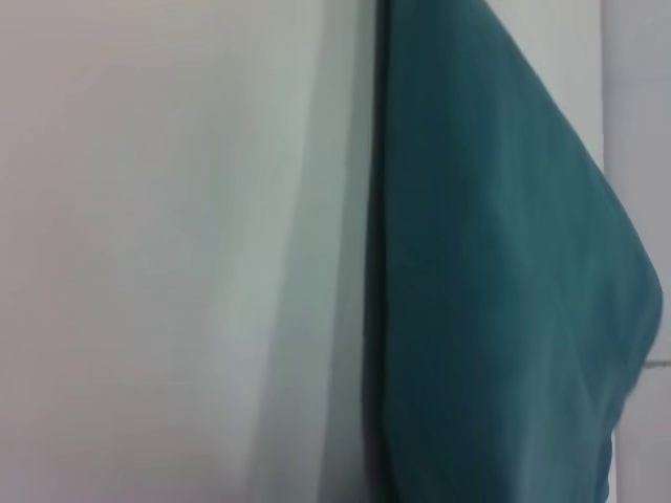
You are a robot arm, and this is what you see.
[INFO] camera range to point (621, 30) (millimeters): 869
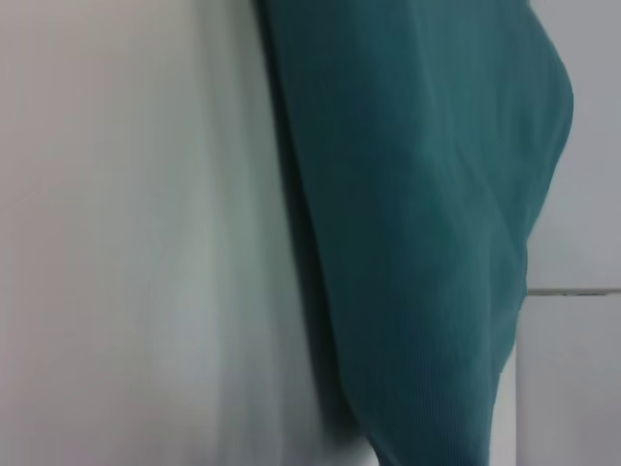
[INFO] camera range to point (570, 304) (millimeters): 650
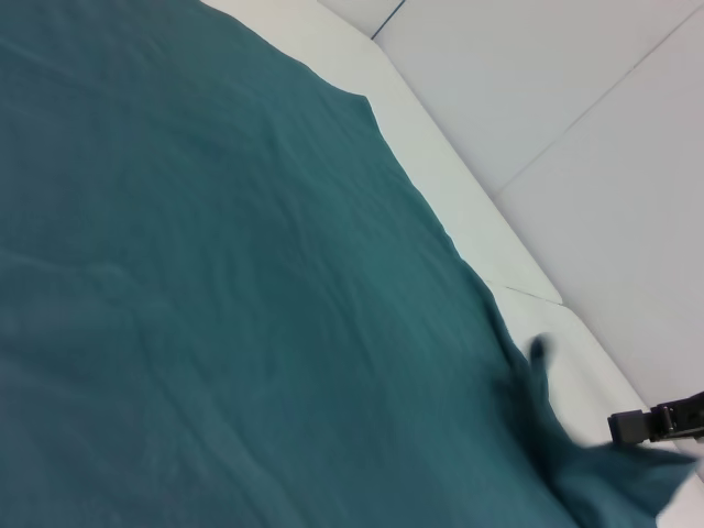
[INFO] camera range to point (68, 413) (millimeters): 238
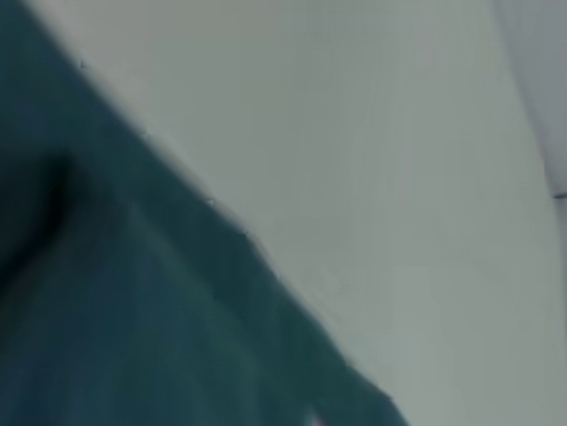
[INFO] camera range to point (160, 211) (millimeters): 355
